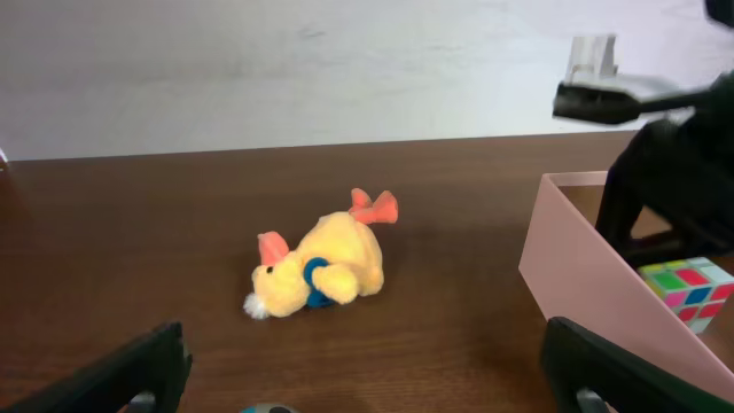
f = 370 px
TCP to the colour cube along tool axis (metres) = 0.118
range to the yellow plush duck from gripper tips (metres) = 0.207
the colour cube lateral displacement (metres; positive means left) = -0.206
